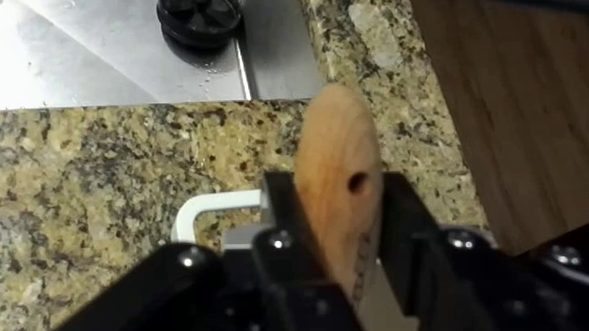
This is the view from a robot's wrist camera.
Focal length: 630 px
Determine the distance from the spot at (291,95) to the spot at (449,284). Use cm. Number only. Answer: 42.2
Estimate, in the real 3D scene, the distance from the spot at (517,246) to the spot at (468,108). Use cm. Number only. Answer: 37.2
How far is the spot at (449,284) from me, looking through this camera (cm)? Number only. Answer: 12.2
